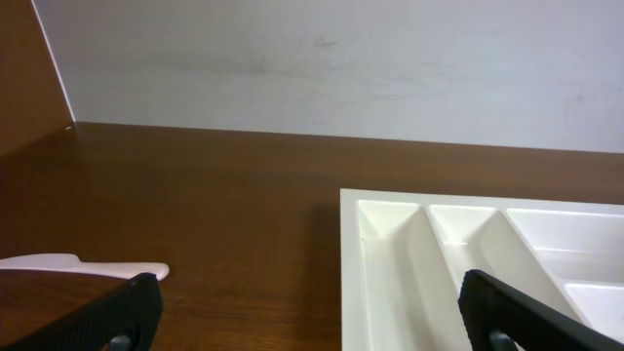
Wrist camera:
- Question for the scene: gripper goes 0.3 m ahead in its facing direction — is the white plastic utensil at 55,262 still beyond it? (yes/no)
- No.
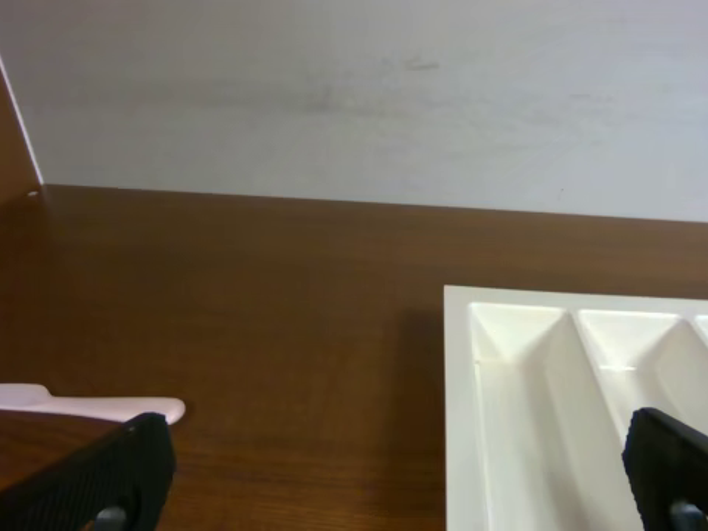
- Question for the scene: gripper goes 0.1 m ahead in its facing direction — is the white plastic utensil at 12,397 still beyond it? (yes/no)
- Yes.
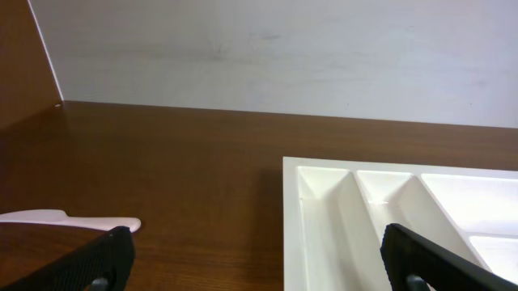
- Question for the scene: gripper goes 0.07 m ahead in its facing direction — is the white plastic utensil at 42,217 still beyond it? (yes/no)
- Yes.
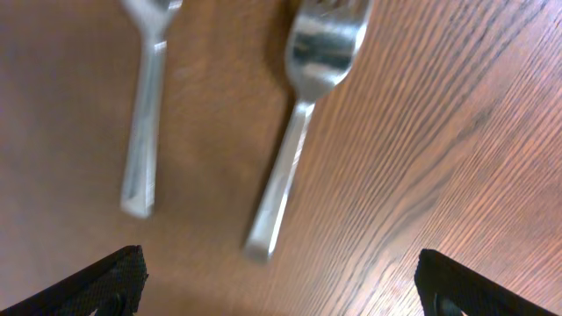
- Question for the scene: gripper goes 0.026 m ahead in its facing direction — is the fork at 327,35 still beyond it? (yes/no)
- Yes.
